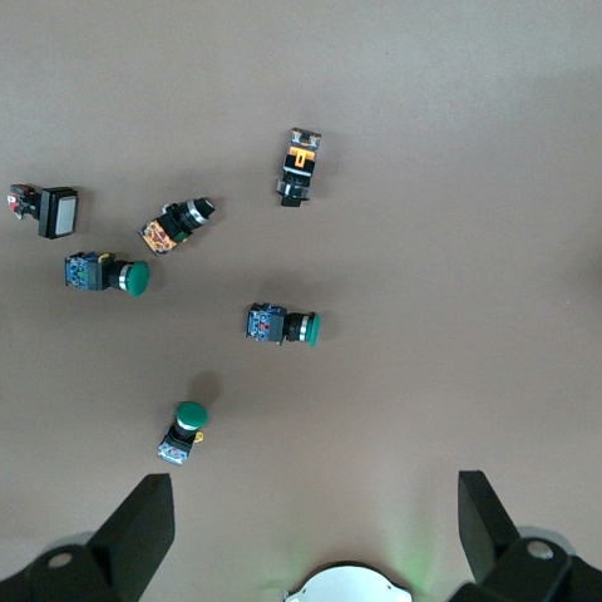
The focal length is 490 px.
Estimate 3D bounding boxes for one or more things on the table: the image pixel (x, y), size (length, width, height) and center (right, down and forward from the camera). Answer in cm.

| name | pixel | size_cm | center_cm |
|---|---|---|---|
| small toy robot | [300, 159] | [7.6, 3.2, 3.4] | [-0.2, -13.3, 49.1] |
| small toy robot | [54, 208] | [6.6, 4.9, 3.3] | [-26.9, -9.8, 52.8] |
| small toy robot | [176, 223] | [7.7, 3.6, 2.8] | [-12.8, -8.4, 52.3] |
| small toy robot | [93, 271] | [8.3, 3.7, 3.3] | [-20.6, -3.2, 54.7] |
| small toy robot | [271, 322] | [7.7, 3.5, 3.0] | [-1.8, 2.5, 55.4] |

